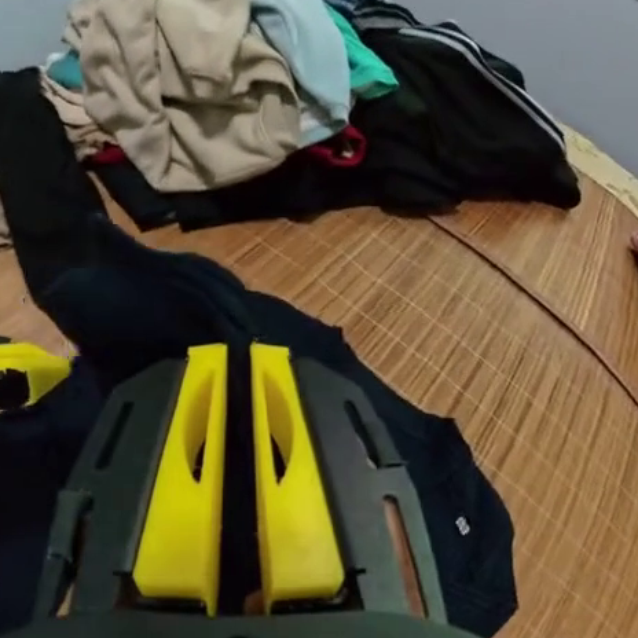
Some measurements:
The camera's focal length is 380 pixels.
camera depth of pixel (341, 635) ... 4cm.
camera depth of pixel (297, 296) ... 47cm.
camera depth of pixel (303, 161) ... 49cm.
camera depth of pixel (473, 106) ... 56cm.
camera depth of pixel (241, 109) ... 44cm.
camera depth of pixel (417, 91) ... 54cm.
